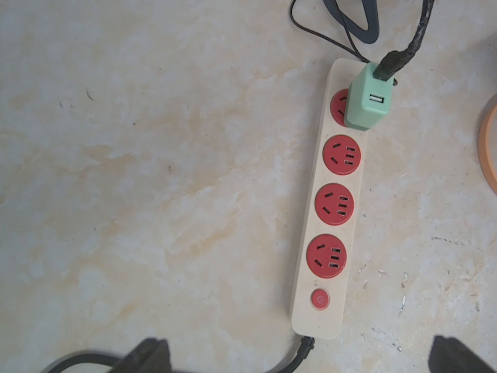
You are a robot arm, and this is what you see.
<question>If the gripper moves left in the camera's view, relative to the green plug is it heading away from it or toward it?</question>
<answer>Away from it.</answer>
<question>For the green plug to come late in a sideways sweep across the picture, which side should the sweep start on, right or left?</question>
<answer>Left.</answer>
